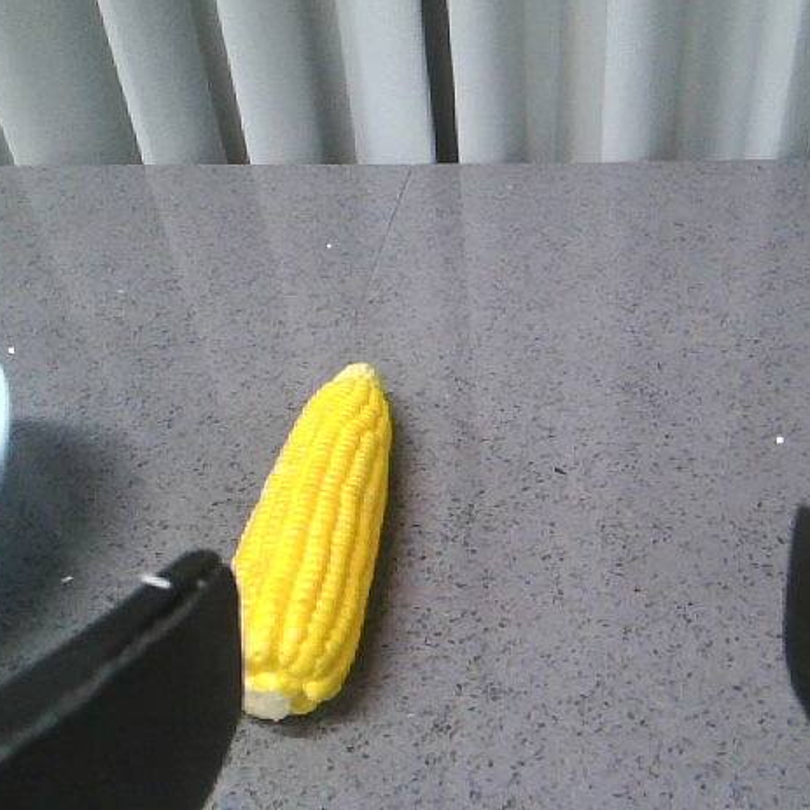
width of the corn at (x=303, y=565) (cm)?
4.8
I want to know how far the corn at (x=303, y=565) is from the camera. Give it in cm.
29.8
